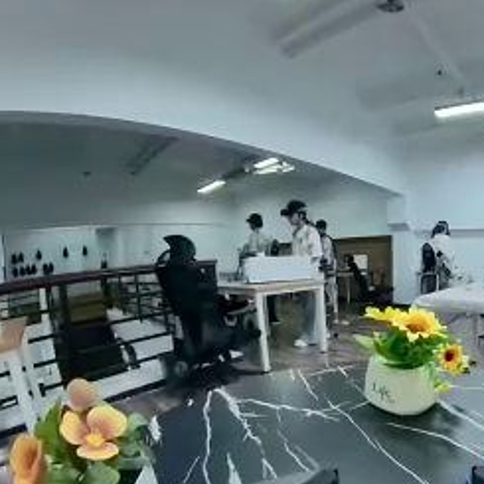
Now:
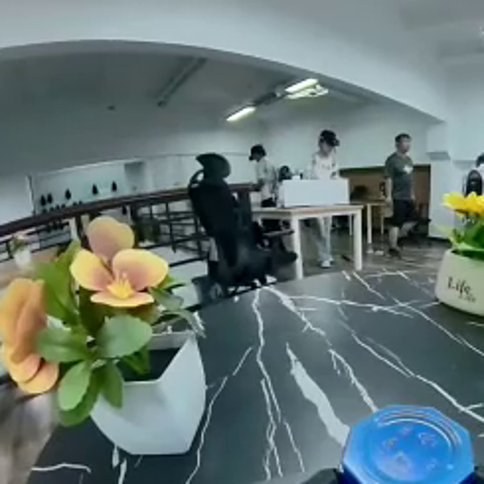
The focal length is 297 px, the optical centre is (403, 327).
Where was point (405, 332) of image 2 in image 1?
[331, 438]
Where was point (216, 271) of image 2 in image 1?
[181, 349]
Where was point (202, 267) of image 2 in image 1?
[168, 343]
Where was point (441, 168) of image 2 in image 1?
[401, 239]
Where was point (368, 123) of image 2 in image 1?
[333, 194]
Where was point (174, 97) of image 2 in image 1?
[147, 168]
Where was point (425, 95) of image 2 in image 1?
[383, 171]
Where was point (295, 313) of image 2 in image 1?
[239, 419]
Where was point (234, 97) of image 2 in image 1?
[204, 171]
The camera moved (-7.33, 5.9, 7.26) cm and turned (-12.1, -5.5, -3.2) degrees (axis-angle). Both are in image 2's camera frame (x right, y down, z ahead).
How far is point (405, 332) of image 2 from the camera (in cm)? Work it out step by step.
In image 1: (331, 438)
Lens distortion: too large to triangulate
Depth by eye: about 36.5 cm
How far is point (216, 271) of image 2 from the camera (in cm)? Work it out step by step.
In image 1: (181, 349)
Lens distortion: too large to triangulate
Depth by eye: about 187.9 cm
